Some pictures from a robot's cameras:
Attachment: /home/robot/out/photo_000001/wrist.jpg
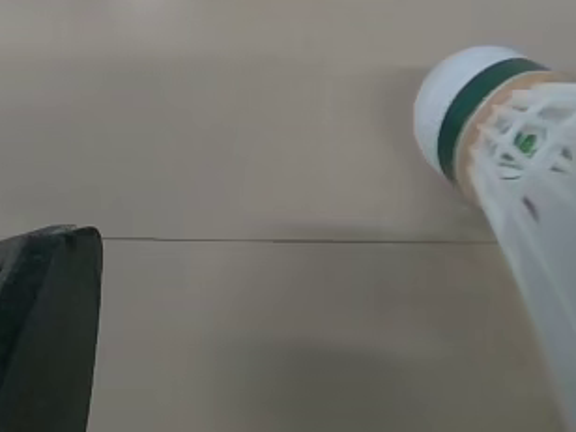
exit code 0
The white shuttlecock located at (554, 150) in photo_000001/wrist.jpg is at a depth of 10.7 cm.
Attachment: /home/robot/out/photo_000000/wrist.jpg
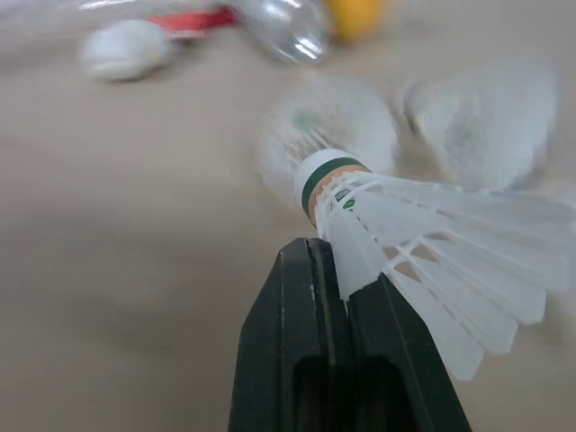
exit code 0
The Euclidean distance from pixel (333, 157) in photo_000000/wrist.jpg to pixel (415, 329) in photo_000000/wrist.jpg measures 7.9 cm.
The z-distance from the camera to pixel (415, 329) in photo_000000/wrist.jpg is 6.3 cm.
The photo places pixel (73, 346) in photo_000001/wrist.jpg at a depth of 8.3 cm.
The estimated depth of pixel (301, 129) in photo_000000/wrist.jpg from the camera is 17.6 cm.
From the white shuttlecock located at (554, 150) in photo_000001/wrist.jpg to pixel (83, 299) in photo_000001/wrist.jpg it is 6.9 cm.
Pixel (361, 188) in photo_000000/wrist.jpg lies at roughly 11.0 cm from the camera.
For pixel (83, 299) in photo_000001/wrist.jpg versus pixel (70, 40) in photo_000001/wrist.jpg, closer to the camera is pixel (83, 299) in photo_000001/wrist.jpg.
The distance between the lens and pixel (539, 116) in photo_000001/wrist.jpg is 11.2 cm.
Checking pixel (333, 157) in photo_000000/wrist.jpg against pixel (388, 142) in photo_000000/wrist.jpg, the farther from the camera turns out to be pixel (388, 142) in photo_000000/wrist.jpg.
